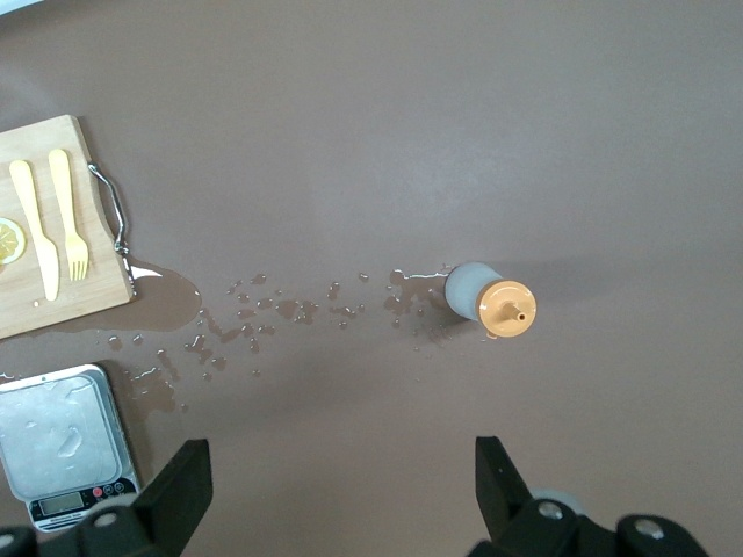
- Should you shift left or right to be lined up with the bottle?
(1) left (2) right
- (2)
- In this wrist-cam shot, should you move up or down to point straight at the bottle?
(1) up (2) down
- (1)
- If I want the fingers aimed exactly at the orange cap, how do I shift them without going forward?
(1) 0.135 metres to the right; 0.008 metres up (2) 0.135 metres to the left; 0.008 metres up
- (1)
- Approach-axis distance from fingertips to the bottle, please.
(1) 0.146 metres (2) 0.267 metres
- (2)
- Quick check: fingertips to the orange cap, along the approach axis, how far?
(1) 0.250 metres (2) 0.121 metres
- (1)
